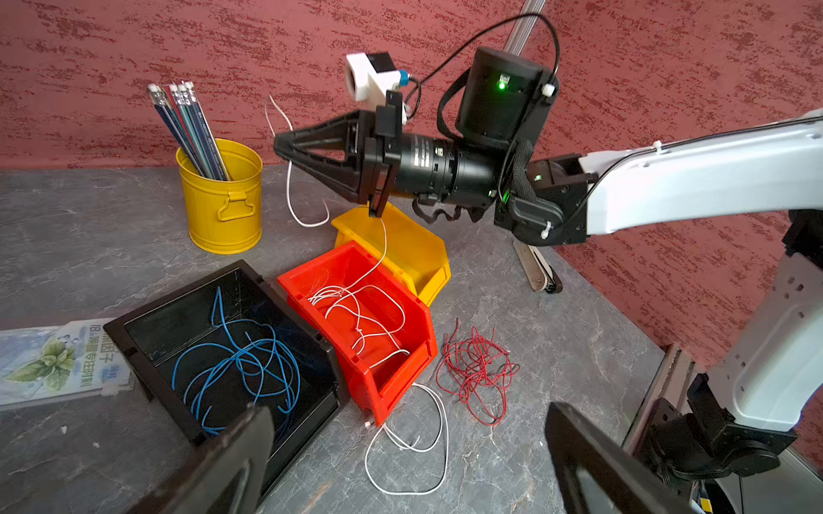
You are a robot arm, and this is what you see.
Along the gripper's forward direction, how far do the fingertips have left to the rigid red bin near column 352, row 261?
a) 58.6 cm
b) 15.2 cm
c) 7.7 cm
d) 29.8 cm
d
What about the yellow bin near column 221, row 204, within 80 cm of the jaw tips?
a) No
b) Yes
b
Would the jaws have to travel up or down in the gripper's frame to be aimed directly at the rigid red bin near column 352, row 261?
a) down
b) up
a
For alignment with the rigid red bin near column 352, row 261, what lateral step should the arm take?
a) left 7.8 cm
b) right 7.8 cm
a
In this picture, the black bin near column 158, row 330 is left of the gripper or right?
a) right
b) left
b
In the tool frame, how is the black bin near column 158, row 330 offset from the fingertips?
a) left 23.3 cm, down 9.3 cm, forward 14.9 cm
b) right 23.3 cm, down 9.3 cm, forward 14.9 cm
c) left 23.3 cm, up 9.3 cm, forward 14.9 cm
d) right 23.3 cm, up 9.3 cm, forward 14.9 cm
a
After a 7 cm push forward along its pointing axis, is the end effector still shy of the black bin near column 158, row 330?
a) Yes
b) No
a
